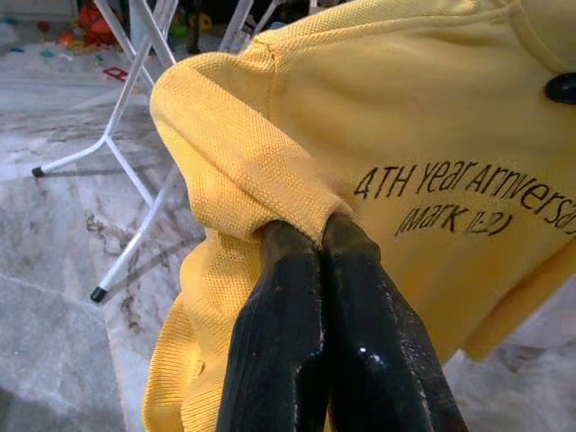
Query: I'm trying to figure out how much farther back pixel column 7, row 283 is than pixel column 329, row 232. Any idea? Use a full sentence.
Result: The depth of pixel column 7, row 283 exceeds that of pixel column 329, row 232 by 0.729m.
Query: Compared with pixel column 50, row 130, is pixel column 395, row 76 farther from the camera? Reply YES or NO.
Result: NO
Query: Of the two, pixel column 343, row 309 and pixel column 256, row 136, which one is farther back? Use a full sentence.
Result: Of pixel column 343, row 309 and pixel column 256, row 136, the one sitting further away is pixel column 256, row 136.
Query: How far away does pixel column 88, row 410 sit from the point where this was shot? Use a full sentence.
Result: Seen from the camera, pixel column 88, row 410 lies at a depth of 0.683m.
